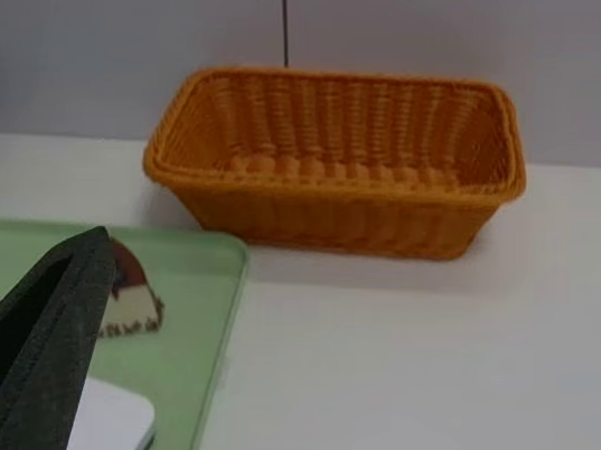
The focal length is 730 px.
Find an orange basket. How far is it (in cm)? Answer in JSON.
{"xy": [311, 160], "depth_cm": 69.3}
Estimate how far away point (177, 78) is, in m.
0.698
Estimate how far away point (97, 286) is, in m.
0.111
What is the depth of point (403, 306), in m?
0.556
